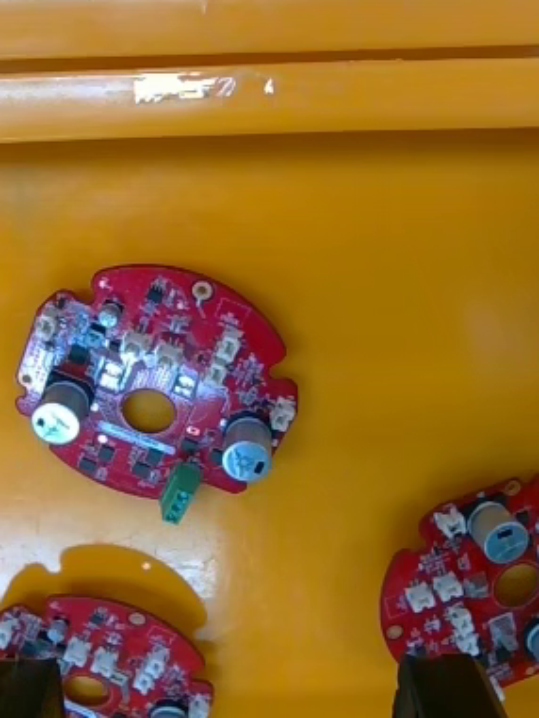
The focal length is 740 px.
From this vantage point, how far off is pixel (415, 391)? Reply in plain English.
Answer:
The image puts pixel (415, 391) at a depth of 26.1 cm.
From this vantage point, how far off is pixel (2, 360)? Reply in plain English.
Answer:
The image puts pixel (2, 360) at a depth of 25.0 cm.
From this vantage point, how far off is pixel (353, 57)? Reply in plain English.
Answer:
The image puts pixel (353, 57) at a depth of 16.4 cm.
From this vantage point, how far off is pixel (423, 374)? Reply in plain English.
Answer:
The image puts pixel (423, 374) at a depth of 25.9 cm.
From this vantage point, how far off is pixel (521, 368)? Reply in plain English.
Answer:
The image puts pixel (521, 368) at a depth of 26.0 cm.
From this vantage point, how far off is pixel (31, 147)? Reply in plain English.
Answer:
The image puts pixel (31, 147) at a depth of 22.4 cm.
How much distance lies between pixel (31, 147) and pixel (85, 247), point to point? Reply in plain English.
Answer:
Measured point to point, pixel (31, 147) and pixel (85, 247) are 3.5 cm apart.
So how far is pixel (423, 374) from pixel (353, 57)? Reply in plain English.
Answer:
Between pixel (423, 374) and pixel (353, 57), the distance is 12.4 cm.
